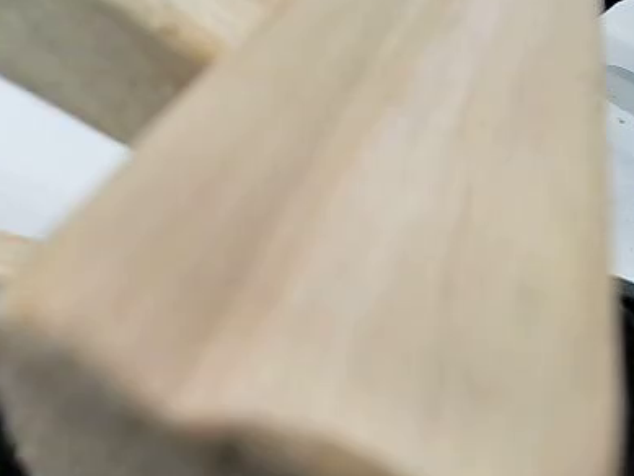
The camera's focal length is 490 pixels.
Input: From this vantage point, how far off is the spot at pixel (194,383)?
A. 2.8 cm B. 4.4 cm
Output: B.
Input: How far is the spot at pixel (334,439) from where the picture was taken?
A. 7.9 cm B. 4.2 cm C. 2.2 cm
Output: B.
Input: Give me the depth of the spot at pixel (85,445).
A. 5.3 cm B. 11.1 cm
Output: A.
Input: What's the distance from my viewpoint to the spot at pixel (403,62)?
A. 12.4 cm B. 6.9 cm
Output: B.
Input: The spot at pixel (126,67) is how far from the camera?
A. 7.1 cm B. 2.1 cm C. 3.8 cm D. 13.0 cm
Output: A.
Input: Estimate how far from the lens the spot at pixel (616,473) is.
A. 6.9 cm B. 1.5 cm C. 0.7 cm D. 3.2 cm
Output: A.
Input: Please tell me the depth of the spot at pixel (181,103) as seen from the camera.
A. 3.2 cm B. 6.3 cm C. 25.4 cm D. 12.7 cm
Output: B.
